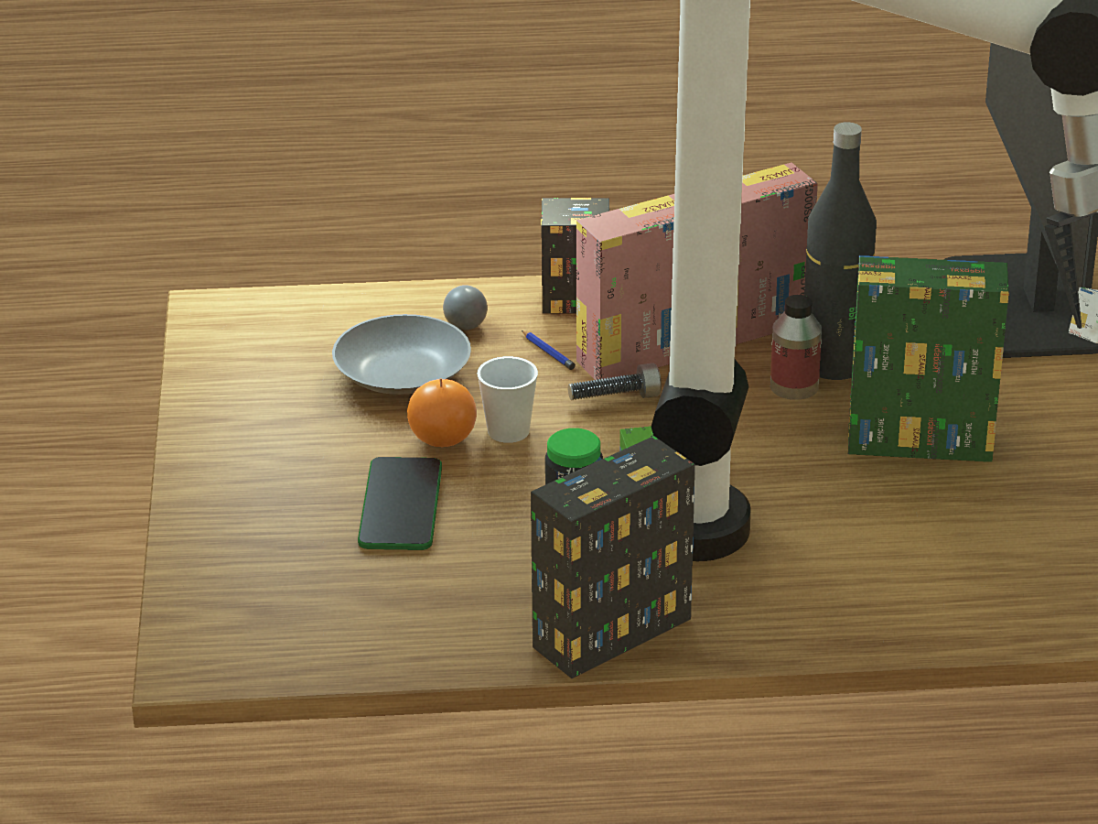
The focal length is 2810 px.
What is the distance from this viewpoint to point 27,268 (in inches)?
183.76

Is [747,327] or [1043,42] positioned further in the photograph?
[747,327]

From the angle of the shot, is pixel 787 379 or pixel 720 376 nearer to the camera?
pixel 720 376

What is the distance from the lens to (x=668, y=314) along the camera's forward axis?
318.0 centimetres

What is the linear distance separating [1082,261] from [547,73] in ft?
7.756

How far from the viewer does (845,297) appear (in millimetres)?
3129

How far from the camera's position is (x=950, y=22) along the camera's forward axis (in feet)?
8.427

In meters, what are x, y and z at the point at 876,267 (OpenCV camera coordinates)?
(0.346, -0.153, 2.974)

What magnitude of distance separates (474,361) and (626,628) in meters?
0.561

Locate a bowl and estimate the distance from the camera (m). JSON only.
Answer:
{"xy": [401, 352], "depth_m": 3.236}

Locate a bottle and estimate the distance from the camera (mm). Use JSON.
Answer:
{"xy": [796, 351], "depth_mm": 3120}

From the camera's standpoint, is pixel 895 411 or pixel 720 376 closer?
pixel 720 376

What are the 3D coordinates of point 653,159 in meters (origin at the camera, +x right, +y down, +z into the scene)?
(0.185, -0.446, 4.967)

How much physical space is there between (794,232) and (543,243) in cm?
29.2

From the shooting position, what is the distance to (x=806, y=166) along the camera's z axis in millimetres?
4944

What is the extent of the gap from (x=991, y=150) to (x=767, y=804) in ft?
5.909

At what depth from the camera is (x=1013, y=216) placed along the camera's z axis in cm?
479.0

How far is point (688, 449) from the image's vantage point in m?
2.837

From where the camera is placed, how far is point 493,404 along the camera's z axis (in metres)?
3.057
